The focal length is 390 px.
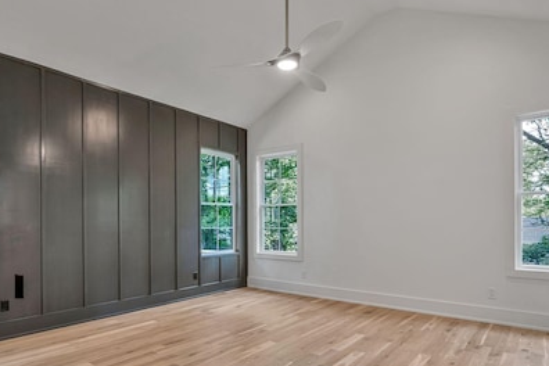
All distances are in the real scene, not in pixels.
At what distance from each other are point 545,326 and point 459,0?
12.0ft

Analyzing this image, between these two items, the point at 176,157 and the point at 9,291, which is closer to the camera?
the point at 9,291

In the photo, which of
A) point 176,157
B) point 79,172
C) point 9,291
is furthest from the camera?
point 176,157

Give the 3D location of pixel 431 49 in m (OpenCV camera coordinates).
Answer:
(1.98, -1.67, 5.16)

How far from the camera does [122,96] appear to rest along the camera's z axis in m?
5.12

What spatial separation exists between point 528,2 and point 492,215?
2.19 metres

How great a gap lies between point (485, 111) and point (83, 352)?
196 inches

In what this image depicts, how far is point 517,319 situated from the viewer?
14.0 feet

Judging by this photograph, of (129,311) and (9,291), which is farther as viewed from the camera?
(129,311)

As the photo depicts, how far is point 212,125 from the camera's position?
252 inches

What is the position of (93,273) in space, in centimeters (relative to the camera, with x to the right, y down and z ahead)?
(-220, 111, 459)

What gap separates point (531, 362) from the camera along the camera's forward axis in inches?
126

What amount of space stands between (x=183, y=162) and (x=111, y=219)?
1.44 metres

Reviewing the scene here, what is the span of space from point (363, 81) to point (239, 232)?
10.2 feet

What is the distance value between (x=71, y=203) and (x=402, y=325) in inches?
159

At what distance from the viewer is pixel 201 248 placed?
605 cm

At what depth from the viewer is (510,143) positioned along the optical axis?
4517 mm

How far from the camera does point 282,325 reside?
4.25m

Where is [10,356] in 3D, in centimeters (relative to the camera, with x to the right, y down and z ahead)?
(-231, 152, 323)

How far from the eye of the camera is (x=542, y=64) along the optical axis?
441 cm

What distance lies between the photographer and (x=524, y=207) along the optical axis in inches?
175

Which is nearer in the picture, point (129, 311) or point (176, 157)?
point (129, 311)

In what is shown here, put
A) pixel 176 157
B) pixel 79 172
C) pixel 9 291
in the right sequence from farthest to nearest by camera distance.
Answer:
pixel 176 157 → pixel 79 172 → pixel 9 291
